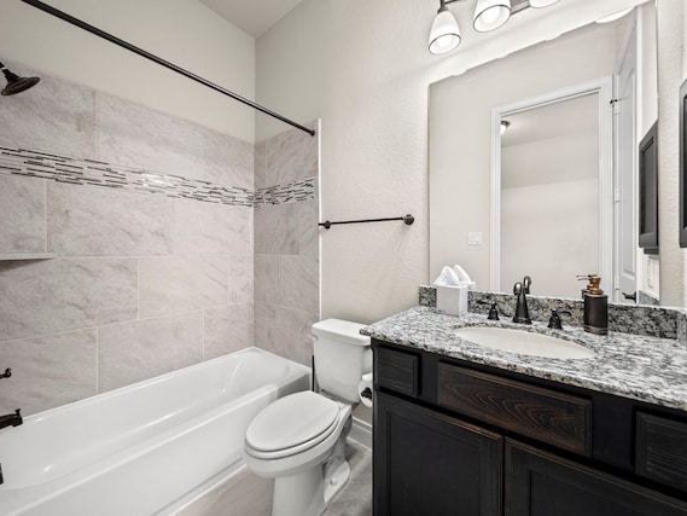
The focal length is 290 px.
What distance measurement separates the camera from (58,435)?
1.44 m

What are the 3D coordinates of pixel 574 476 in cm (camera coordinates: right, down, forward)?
(55, 52, 69)

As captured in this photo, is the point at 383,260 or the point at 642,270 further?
the point at 383,260

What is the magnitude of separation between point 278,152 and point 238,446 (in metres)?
1.94

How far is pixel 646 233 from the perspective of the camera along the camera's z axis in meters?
0.99

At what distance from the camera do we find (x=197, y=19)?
206cm

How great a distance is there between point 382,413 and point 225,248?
5.62ft

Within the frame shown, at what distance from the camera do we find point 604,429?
2.16 feet

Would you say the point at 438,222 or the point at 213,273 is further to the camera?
the point at 213,273

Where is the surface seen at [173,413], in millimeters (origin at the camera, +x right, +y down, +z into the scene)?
(-1091, 999, 1852)

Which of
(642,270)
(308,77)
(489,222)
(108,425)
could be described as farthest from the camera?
(308,77)

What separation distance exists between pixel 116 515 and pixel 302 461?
722 millimetres

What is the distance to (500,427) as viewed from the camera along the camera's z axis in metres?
0.80

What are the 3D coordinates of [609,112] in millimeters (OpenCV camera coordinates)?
(972, -530, 1059)

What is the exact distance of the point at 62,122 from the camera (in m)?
1.51

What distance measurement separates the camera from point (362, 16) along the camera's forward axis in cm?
174

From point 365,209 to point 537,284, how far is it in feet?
3.18

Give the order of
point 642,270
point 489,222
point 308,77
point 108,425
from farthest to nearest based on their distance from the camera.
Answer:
point 308,77 > point 108,425 > point 489,222 > point 642,270

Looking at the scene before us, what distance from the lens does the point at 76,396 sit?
1558 millimetres

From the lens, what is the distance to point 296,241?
6.99 feet

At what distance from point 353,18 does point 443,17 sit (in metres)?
0.74

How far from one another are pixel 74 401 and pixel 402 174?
2.16 meters

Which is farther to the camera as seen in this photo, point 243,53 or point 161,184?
point 243,53
